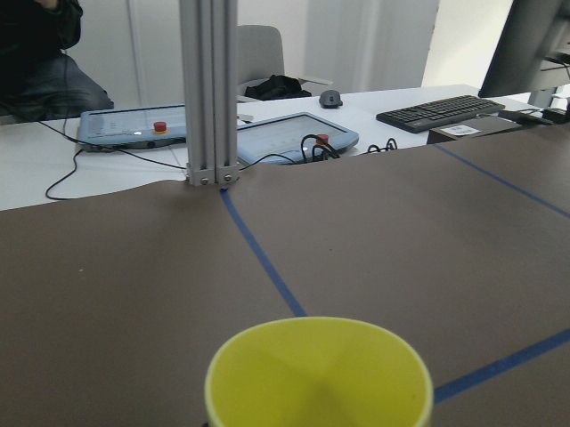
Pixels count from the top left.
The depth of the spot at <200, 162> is 539 millimeters.
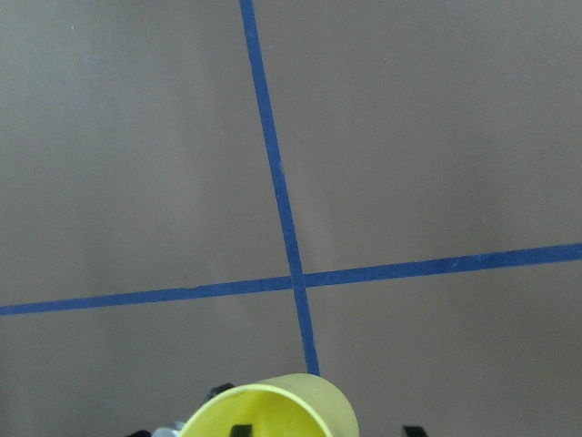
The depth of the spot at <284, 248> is 311 millimeters.
